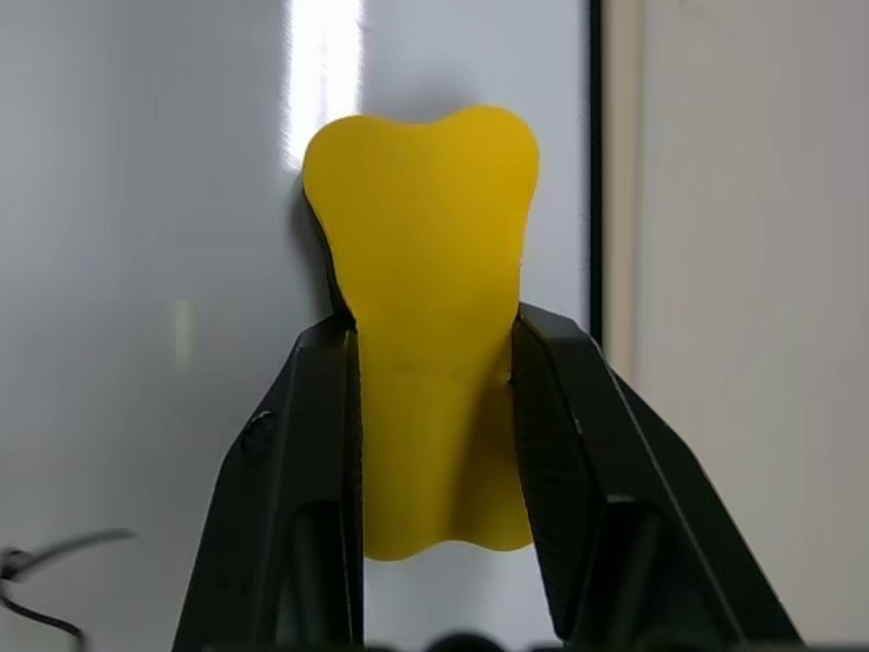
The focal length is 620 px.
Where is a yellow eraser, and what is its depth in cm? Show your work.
Location: (426, 258)
Endpoints: (418, 125), (452, 539)
Size in pixels = sqrt((452 - 418)**2 + (539 - 125)**2) = 415 px
Actual size ~ 6.3 cm
Depth = focal length * actual size / size in pixels = 620 * 6.3 / 415 = 9.4 cm
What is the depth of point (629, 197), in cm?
12.0
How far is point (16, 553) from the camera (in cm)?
10.3
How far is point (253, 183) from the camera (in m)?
0.105
